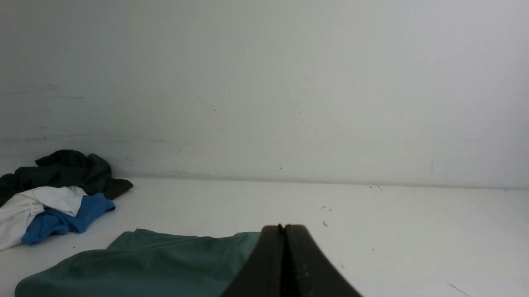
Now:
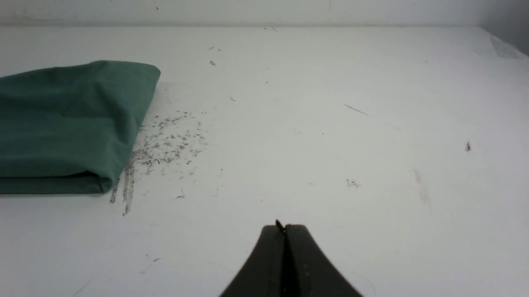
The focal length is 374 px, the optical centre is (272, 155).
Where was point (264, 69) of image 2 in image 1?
[370, 233]
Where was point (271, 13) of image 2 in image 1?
[376, 174]
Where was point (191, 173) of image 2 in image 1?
out of view
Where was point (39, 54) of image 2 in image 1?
[192, 208]
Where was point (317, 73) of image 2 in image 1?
[420, 241]
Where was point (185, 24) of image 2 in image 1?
[302, 180]
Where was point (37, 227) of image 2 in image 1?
out of view
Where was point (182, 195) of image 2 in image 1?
out of view
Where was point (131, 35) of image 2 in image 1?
[259, 190]
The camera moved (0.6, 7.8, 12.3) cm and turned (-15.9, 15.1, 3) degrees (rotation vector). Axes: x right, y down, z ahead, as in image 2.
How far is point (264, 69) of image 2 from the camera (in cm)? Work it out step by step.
In image 1: (370, 233)
Lens distortion: small
With the camera's turn undone = (370, 233) rotated by (15.9, -15.1, -3) degrees = (269, 124)
Disparity in y = 124 - 69 = 55 px
Pixels from centre = 124 - 155 = -31 px
Depth = (focal length · move down - pixels from centre · move ahead) / disparity = (374 · 7.8 - (-31) · 12.3) / 55 = (2917.2 - (-381.3)) / 55 = 3298.5 / 55 = 60.0 cm
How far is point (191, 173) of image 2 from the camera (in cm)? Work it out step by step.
In image 1: out of view, so can't triangulate
Depth ≈ 38.1 cm
